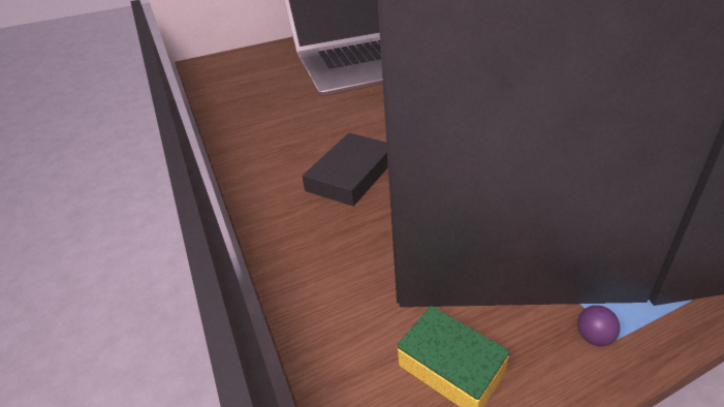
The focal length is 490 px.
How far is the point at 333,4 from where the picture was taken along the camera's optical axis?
1198mm

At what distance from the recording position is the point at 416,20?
368 mm

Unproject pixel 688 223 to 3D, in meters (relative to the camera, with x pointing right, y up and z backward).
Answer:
(0.327, -0.020, -0.472)

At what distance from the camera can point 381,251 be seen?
2.182 feet

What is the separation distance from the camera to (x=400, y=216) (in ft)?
1.63

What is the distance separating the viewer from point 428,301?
0.58 m

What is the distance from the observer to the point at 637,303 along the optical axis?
562 millimetres

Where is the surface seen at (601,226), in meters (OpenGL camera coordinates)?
(0.247, -0.024, -0.490)

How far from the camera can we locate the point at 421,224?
1.652 feet

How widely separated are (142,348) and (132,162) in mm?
1102

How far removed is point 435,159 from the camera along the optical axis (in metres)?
0.45

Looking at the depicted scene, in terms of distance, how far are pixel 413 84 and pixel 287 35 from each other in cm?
99.6

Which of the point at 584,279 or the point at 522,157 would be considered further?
the point at 584,279

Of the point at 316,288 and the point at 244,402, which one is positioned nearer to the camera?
the point at 244,402

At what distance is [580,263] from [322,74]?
2.410ft

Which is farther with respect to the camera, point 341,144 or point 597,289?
point 341,144

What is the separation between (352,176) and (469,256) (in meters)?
0.27
